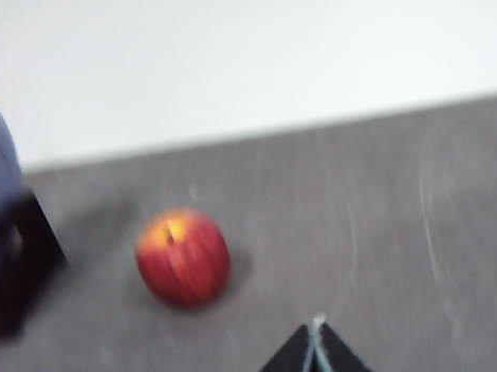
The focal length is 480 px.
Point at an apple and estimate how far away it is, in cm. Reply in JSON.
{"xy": [182, 249], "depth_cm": 37.3}
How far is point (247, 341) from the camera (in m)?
0.36
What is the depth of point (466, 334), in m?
0.34
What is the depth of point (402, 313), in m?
0.37
